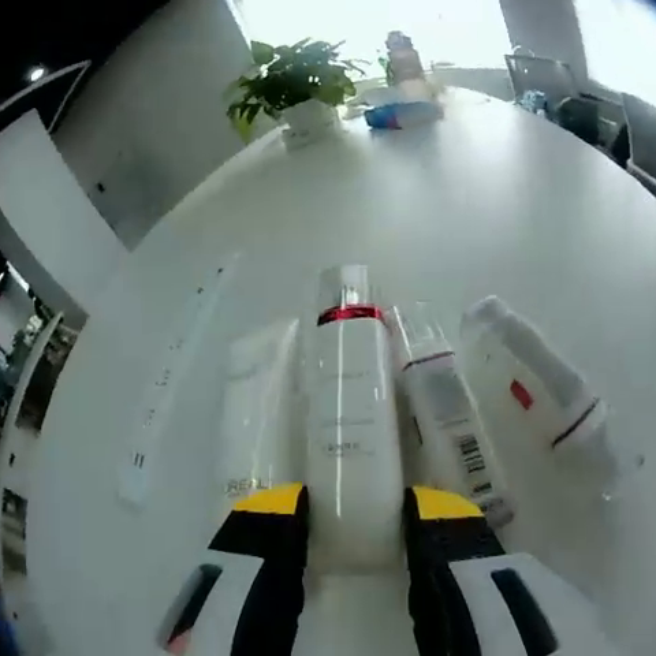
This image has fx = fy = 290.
<question>Would the tall white bottle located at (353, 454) be too wide for fingers opened to 20 millimeters?</question>
<answer>yes</answer>
<question>In the photo, is the tall white bottle further right or further left than the long white power strip?</question>
<answer>right</answer>
<question>Toward the long white power strip: does the tall white bottle go closer to the camera or farther from the camera?</question>
<answer>farther</answer>
<question>To drag the long white power strip across to the tall white bottle, does it go up or down in the image?</question>
<answer>down</answer>
